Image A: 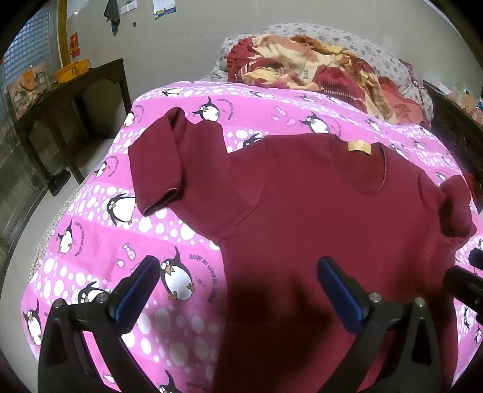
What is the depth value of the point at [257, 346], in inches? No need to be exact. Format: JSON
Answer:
{"answer_in": 5}
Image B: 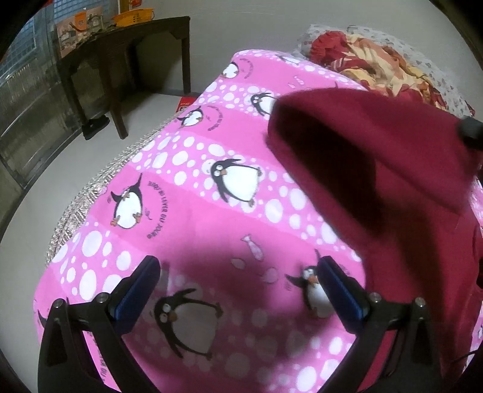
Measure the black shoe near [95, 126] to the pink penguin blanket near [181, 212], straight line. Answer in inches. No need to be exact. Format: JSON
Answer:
{"answer_in": 69}
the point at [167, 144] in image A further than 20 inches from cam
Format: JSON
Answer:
{"answer": false}
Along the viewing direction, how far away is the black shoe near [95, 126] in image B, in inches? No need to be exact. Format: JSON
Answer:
{"answer_in": 47}
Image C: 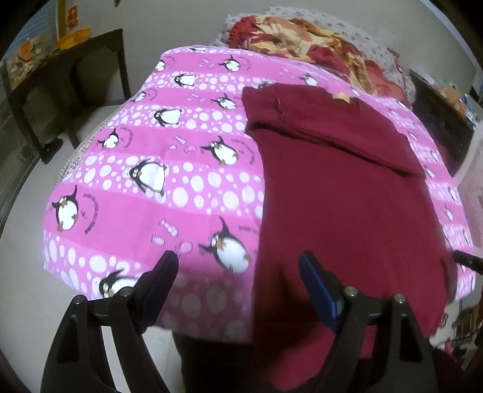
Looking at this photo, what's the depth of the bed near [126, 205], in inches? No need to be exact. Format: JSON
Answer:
{"answer_in": 7}
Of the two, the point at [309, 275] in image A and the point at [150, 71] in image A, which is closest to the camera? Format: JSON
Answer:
{"answer": "point at [309, 275] in image A"}
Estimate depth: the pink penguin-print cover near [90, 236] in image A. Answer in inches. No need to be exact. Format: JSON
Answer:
{"answer_in": 7}
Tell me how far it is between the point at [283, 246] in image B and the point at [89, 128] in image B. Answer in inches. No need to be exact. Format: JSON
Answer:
{"answer_in": 73}
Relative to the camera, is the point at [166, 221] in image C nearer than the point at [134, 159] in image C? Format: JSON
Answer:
{"answer": true}
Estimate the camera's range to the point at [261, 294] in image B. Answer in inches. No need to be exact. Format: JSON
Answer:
{"answer_in": 5}
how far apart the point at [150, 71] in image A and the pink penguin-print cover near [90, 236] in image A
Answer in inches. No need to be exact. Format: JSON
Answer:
{"answer_in": 61}
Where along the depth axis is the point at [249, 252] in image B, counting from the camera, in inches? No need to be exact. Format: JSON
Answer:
{"answer_in": 6}
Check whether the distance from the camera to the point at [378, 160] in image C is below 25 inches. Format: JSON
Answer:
{"answer": true}
